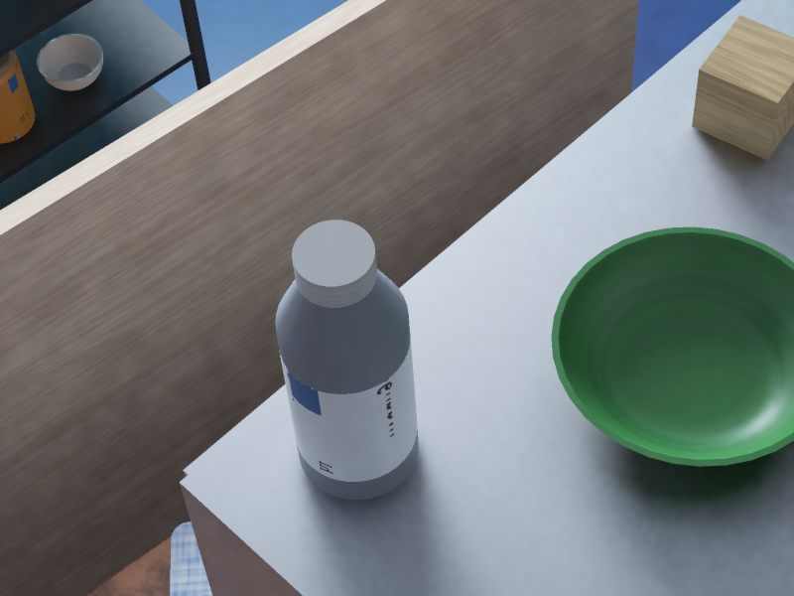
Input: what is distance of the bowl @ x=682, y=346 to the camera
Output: ~78.2 centimeters
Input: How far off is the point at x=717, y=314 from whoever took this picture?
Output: ~79.1 centimeters
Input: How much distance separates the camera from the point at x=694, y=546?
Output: ~73.1 centimeters
